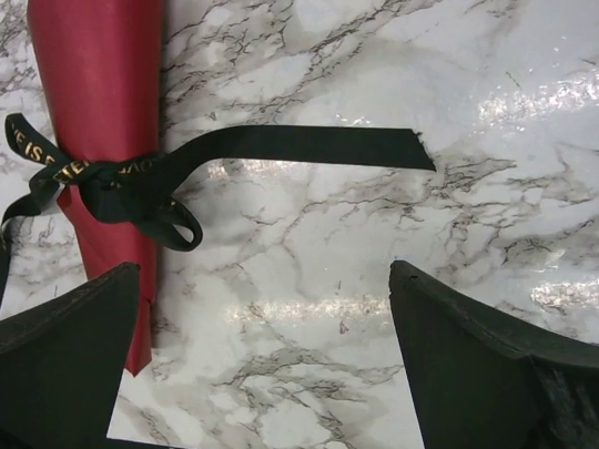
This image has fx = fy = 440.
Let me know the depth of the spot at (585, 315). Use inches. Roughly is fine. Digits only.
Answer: 10
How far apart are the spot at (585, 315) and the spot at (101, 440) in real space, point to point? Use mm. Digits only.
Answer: 261
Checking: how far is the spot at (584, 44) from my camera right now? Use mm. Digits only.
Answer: 240
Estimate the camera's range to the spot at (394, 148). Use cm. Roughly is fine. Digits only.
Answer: 28
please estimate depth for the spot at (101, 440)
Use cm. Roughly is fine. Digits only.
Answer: 11
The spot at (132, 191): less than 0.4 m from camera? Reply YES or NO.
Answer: YES
